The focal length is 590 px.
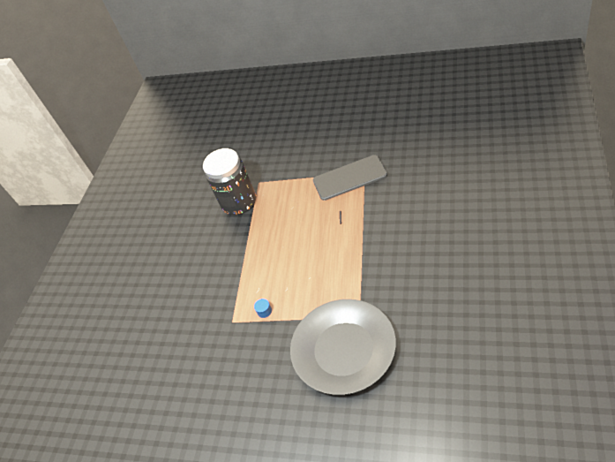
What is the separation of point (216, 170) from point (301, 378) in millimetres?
425

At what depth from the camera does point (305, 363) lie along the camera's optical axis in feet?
3.02

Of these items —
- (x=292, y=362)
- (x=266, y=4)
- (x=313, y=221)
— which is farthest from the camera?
(x=266, y=4)

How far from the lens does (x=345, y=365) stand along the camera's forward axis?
2.993ft

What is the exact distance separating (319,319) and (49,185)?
70.66 inches

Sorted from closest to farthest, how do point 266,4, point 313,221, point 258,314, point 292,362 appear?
point 292,362
point 258,314
point 313,221
point 266,4

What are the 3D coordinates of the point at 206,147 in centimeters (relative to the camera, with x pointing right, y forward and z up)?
(-22.9, 134.0, 18.8)

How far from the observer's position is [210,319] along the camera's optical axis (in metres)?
1.03

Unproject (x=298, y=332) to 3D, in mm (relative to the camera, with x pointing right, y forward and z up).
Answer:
(-14, 954, -165)

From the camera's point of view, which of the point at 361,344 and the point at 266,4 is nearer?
the point at 361,344

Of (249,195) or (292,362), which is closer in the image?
(292,362)

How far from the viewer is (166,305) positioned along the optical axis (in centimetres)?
107.3

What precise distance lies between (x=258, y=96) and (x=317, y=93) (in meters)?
0.15

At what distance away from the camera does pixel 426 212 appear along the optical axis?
3.537 feet

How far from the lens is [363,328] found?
0.95 m

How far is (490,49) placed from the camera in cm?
134.4

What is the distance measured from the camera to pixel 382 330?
3.039 ft

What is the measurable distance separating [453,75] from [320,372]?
75.9cm

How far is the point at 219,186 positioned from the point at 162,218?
180 millimetres

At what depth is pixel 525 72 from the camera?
1.26 meters

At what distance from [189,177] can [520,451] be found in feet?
2.79

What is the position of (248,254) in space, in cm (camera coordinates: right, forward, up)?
(-11.1, 110.7, -4.5)
